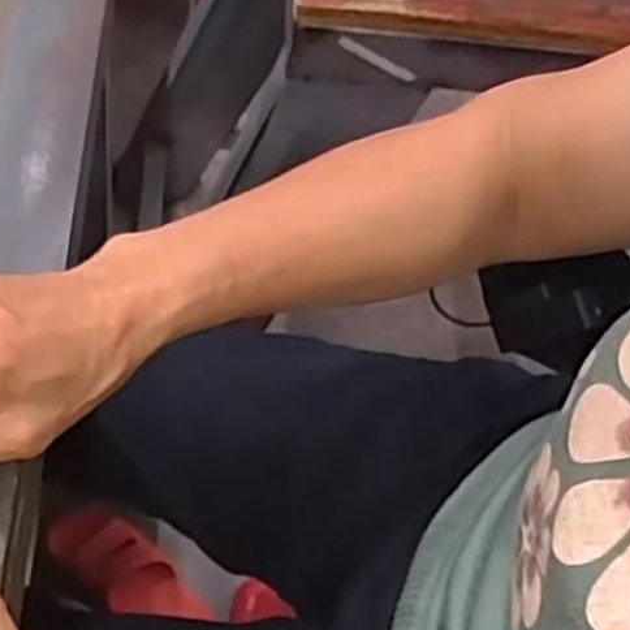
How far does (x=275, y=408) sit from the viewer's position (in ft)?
1.900

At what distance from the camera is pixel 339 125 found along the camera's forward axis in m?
0.702

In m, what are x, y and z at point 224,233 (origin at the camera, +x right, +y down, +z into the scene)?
(-0.039, -0.034, 0.401)

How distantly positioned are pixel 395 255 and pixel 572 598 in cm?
16.8

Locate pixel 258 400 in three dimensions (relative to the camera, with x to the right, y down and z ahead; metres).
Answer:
(-0.035, 0.052, 0.580)

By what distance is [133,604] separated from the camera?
3.411ft

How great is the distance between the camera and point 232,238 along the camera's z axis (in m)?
0.398

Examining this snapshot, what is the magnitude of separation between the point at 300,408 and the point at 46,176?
0.211 metres

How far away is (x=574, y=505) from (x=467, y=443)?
226mm

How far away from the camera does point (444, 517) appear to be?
0.505 meters

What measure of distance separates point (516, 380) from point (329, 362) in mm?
114

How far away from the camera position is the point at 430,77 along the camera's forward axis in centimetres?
66.4

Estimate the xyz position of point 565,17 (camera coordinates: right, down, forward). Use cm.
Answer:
(15.6, -18.9, 63.7)

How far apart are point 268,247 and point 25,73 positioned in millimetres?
191

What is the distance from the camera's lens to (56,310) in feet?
1.137

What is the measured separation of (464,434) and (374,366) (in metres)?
0.072

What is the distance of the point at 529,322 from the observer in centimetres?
83.0

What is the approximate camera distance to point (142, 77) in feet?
4.584

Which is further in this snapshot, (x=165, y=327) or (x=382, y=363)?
(x=382, y=363)
